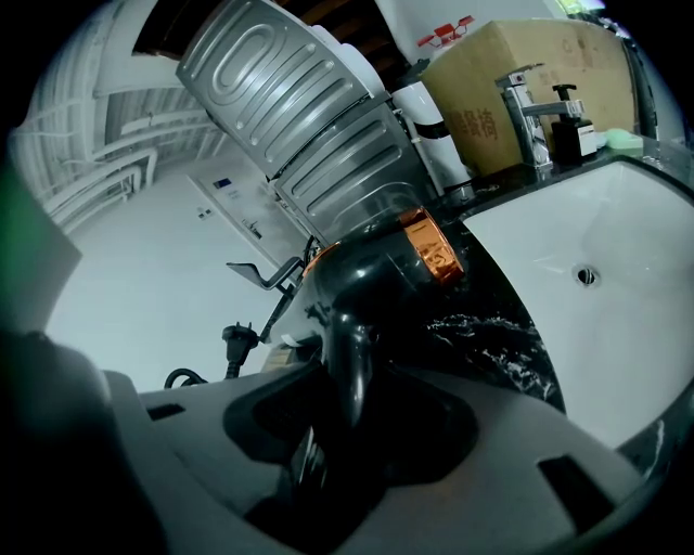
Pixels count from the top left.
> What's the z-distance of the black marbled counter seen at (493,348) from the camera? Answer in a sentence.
From the viewpoint of this photo, the black marbled counter seen at (493,348) is 3.5 inches away.
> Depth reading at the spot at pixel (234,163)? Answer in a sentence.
In this image, the depth of the spot at pixel (234,163) is roughly 75.4 inches.
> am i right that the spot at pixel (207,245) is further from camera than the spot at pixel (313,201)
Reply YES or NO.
YES
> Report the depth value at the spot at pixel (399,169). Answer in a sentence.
The spot at pixel (399,169) lies at roughly 18.5 inches from the camera.
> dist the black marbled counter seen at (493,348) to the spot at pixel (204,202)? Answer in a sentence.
The segment joining the black marbled counter seen at (493,348) and the spot at pixel (204,202) has a length of 99.2 inches.
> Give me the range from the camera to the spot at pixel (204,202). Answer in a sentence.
The estimated depth of the spot at pixel (204,202) from the camera is 58.1 inches.
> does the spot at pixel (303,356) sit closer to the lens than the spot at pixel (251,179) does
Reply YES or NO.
YES
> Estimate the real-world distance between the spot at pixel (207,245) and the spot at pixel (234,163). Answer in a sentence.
The segment joining the spot at pixel (207,245) and the spot at pixel (234,163) has a length of 60.5 inches.
